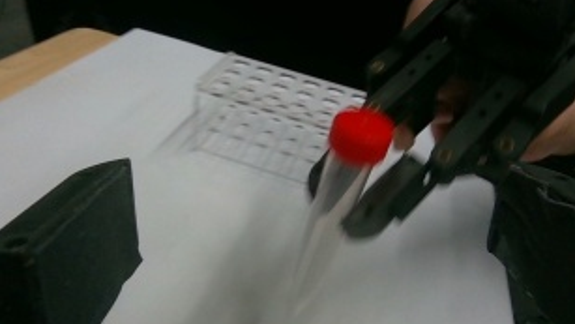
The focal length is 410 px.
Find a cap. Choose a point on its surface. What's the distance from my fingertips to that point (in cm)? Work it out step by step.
Where the fingertips would meet: pixel (312, 188), depth ≈ 11.2 cm
Cap: pixel (362, 128), depth ≈ 13.4 cm
Forward = object depth - fingertip depth = 13.4 - 11.2 = 2.2 cm
Right of the fingertips ≈ 1.8 cm
Down from the fingertips ≈ -1.9 cm
Straight-line distance = √(forward² + right² + down²) = √(2.2² + 1.8² + (-1.9)²) = 3.4 cm
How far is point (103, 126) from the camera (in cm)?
40.2
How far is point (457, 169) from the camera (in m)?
0.158
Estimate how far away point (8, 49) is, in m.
1.689
